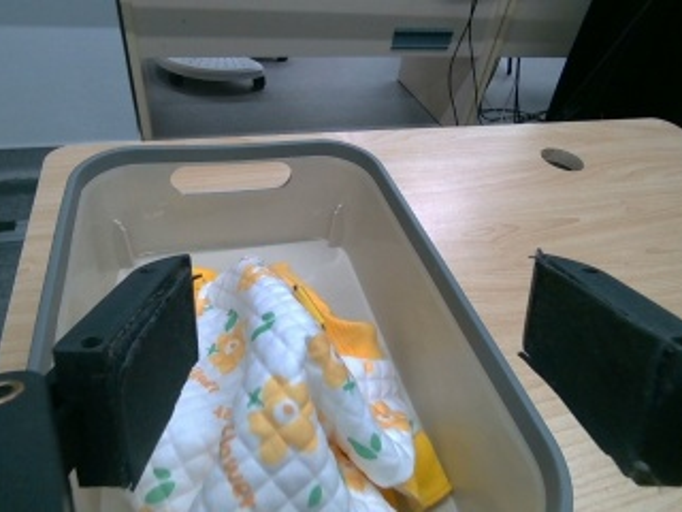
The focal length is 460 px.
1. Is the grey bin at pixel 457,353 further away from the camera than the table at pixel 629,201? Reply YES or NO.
NO
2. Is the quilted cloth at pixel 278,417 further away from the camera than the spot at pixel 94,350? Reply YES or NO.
YES
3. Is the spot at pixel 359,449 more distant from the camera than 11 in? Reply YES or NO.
NO
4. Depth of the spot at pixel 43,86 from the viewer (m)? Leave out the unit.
1.195
